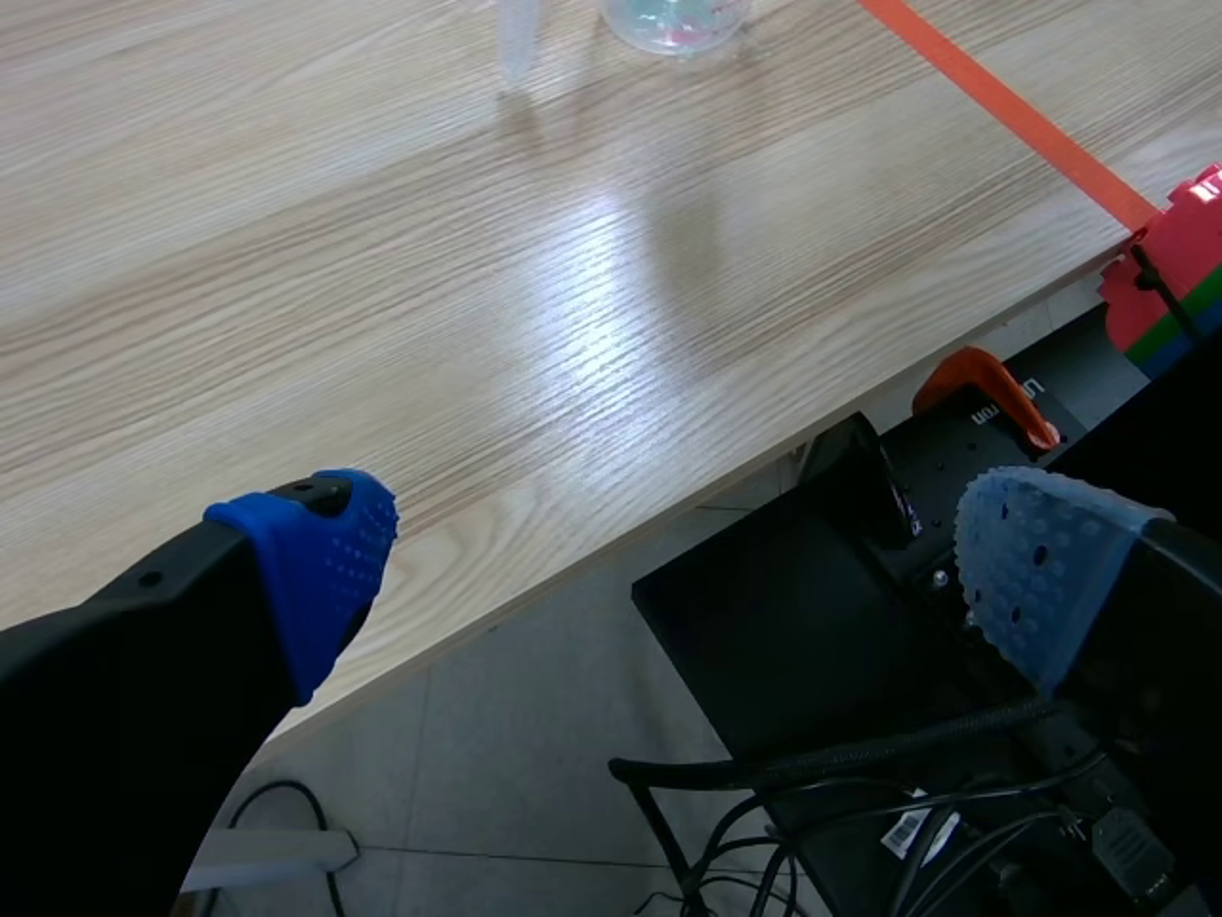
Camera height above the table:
24 centimetres
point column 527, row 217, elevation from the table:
0 centimetres
